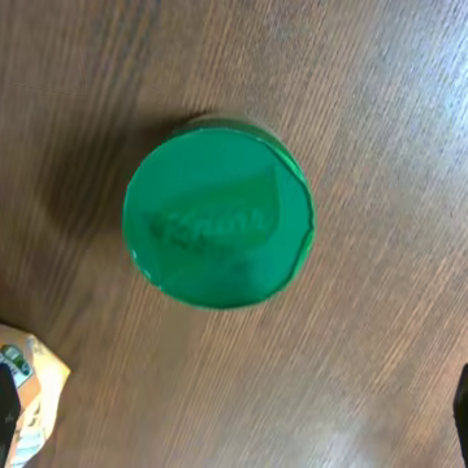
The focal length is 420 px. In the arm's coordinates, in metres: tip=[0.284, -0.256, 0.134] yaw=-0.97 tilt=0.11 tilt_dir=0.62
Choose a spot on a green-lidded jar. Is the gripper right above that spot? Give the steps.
Green-lidded jar: at (220, 200)
Spot straight below the gripper: (241, 278)
Error right in the picture ≈ -0.007 m
Error up in the picture ≈ 0.028 m
Picture right, in the arm's axes = (cos(yaw), sin(yaw)) = (cos(-0.97), sin(-0.97)) = (0.565, -0.825)
Picture up, in the arm's axes = (-sin(yaw), cos(yaw)) = (0.825, 0.565)
Move = error right × picture right + error up × picture up = -0.007 × (0.565, -0.825) + 0.028 × (0.825, 0.565) = (0.019, 0.022) m
Target = tip + move = (0.284, -0.256) + (0.019, 0.022) = (0.303, -0.234) m
Distance to move = √(0.019² + 0.022²) = 0.029 m
Lined up (within 0.02 m)? 0.029 ≥ 0.02, so no
